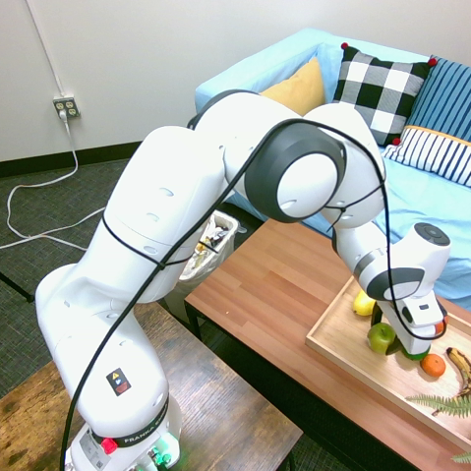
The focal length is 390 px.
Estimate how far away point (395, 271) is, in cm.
66.8
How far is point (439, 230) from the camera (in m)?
0.698
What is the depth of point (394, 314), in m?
0.830
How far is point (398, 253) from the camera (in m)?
0.683
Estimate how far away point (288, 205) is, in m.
0.378
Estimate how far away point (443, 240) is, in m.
0.678
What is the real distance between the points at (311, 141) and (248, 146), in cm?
6.4
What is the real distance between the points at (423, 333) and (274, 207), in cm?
53.3
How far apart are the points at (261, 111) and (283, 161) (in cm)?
8.4
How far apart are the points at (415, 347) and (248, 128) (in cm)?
59.5
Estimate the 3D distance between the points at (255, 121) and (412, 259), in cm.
42.8
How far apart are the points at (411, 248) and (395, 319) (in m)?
0.216
